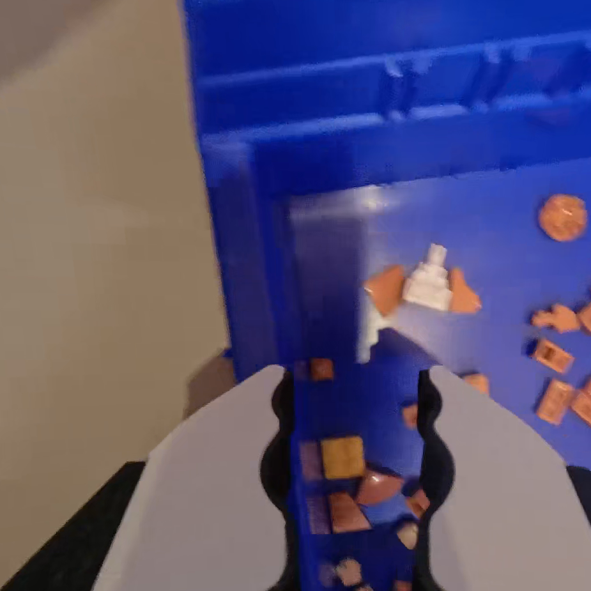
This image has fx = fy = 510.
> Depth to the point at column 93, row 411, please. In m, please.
About 0.213 metres from the camera.
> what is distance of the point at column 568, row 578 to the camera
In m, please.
The point at column 568, row 578 sits about 0.062 metres away.
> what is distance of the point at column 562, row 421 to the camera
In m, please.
Close to 0.189 metres.
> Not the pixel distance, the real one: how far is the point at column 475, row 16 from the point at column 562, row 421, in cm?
It's about 14.5 centimetres.
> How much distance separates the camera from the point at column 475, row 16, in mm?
Around 117 millimetres.
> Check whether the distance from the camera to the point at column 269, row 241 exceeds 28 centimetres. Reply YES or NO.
NO
